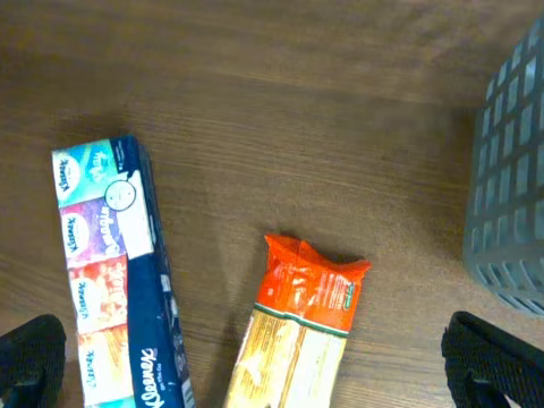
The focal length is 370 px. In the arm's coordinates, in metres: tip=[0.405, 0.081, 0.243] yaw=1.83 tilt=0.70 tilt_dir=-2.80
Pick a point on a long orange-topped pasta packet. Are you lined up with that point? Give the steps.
Long orange-topped pasta packet: pixel (300, 323)
Spot straight below the gripper: (279, 308)
Offset right in the image: about 0.017 m
Offset up in the image: about -0.013 m
Image right, in the arm's axes = (cos(yaw), sin(yaw)) = (cos(1.83), sin(1.83)) = (-0.256, 0.967)
Image up, in the arm's axes = (-sin(yaw), cos(yaw)) = (-0.967, -0.256)
Move = offset right * image right + offset up * image up = 0.017 * (-0.256, 0.967) + (-0.013) * (-0.967, -0.256) = (0.008, 0.020) m
Goal = tip + move = (0.405, 0.081) + (0.008, 0.020) = (0.413, 0.101) m
Distance to move = sqrt(0.008^2 + 0.020^2) = 0.022 m
Lined up (within 0.02 m)? 0.022 >= 0.02, so no
